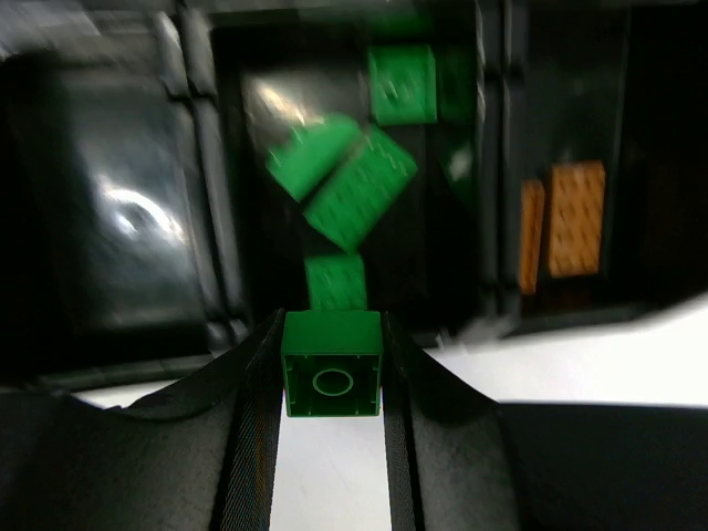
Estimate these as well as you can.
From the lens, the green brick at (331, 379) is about 14.0 centimeters away.
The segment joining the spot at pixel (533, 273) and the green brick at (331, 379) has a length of 17.5 centimeters.
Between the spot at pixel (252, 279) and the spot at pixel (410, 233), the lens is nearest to the spot at pixel (252, 279).
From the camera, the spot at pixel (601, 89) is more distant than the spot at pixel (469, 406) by 17.8 centimeters.
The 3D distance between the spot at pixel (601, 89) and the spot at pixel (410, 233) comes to 13.9 centimeters.
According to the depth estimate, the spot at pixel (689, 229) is 22.1 centimeters from the camera.
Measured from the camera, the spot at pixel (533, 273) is 26.5 centimeters away.
